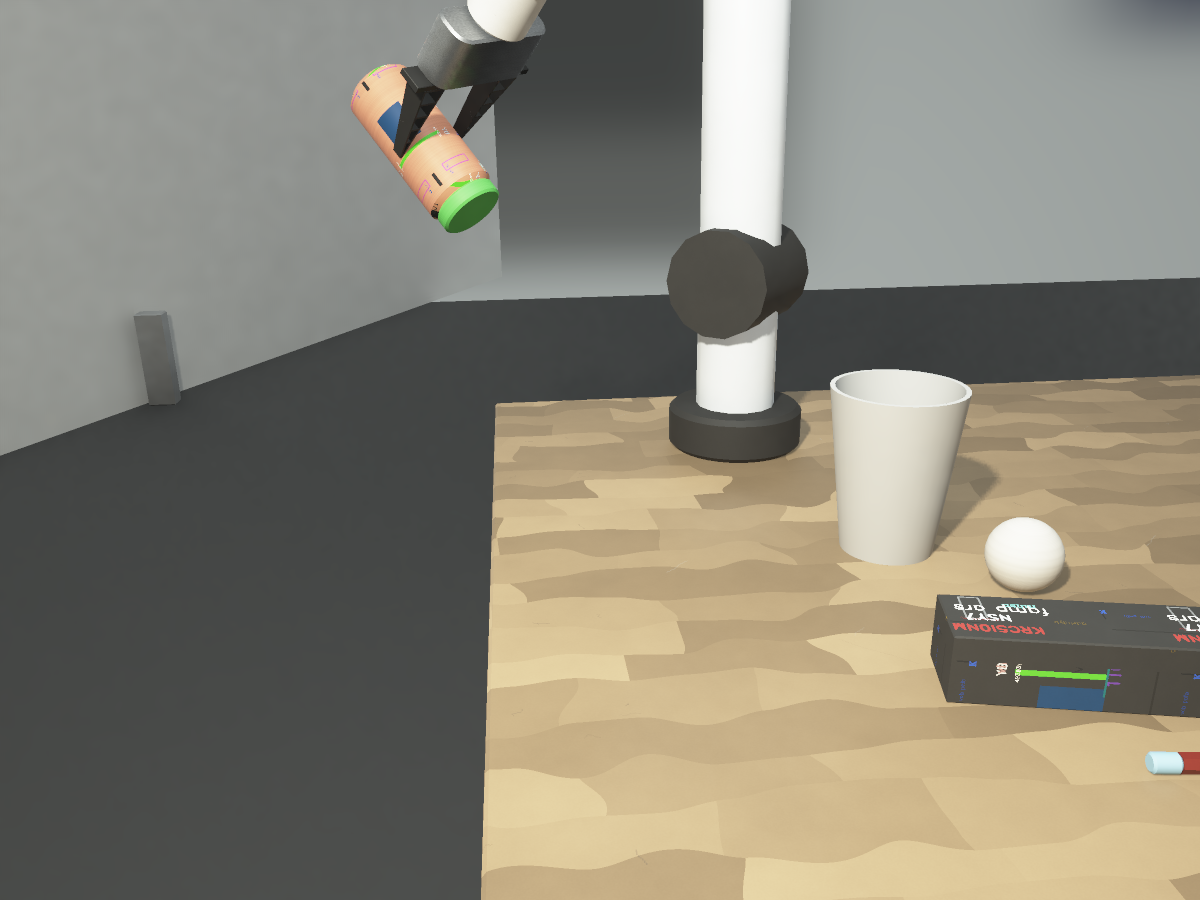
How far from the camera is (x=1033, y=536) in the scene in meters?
0.545

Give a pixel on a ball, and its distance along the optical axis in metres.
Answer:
(1024,554), 0.543 metres

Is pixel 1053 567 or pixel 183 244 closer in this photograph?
pixel 1053 567

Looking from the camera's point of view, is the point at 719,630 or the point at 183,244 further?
the point at 183,244

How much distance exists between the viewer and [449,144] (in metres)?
0.865

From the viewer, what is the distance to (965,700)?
461 millimetres

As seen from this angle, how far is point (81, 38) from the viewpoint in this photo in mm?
2873

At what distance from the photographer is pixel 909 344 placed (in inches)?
152.26

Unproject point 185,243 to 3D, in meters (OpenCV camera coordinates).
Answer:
(-1.413, -0.704, 3.329)

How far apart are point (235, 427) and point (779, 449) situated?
255.6cm

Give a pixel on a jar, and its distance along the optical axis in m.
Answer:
(428,154), 0.859 m

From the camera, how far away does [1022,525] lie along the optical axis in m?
0.552

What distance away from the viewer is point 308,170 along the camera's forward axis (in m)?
3.872

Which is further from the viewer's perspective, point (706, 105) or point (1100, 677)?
point (706, 105)

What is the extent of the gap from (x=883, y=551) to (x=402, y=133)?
539mm

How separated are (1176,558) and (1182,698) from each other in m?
0.186

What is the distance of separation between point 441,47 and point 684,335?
3.345 meters

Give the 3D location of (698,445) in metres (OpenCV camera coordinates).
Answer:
(0.078, -0.004, 0.774)

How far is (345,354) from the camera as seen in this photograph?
12.617 ft
